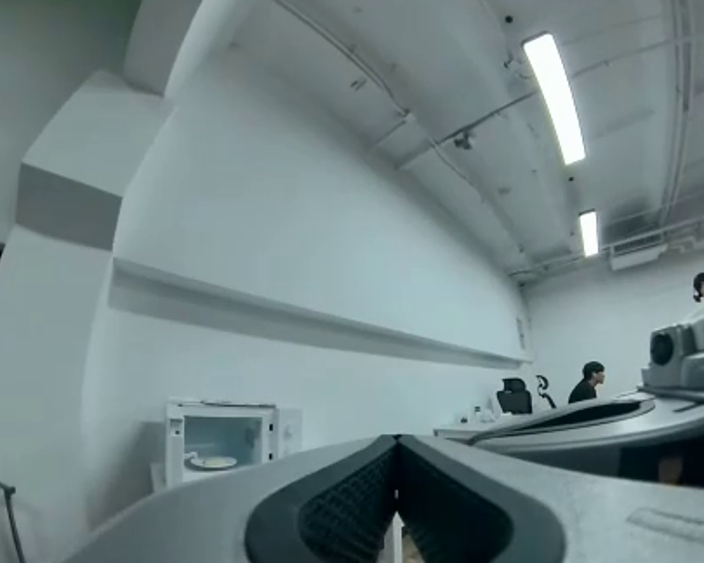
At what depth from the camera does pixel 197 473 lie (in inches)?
25.23

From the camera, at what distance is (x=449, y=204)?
2869 mm

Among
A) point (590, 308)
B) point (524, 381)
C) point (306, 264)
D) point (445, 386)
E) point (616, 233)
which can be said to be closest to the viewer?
point (306, 264)

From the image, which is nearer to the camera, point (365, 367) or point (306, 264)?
point (306, 264)

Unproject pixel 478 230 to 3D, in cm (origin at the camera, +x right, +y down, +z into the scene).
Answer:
(167.0, -72.3, 323.2)

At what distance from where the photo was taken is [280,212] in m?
1.388

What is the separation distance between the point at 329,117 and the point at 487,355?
2.934 metres

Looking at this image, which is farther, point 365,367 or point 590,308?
point 590,308

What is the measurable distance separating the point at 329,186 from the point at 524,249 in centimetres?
321.5

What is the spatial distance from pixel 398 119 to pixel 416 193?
74.8 cm

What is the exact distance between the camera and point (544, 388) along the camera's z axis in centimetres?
225.4

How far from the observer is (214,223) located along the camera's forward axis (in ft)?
3.715

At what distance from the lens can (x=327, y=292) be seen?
56.40 inches

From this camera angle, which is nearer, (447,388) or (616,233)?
(447,388)

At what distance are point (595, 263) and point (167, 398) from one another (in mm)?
5845

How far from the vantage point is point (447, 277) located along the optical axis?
2453 mm

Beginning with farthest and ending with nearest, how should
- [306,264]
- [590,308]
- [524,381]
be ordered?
1. [590,308]
2. [524,381]
3. [306,264]

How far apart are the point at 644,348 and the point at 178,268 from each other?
5.611 m

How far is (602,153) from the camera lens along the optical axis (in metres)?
2.012

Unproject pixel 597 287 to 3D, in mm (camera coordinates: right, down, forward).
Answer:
(4293, -1, 3426)

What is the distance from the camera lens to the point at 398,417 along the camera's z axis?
168.5cm

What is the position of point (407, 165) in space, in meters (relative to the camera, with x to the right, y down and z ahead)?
(0.493, -1.102, 2.360)

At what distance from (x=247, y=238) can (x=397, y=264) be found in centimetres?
109.4
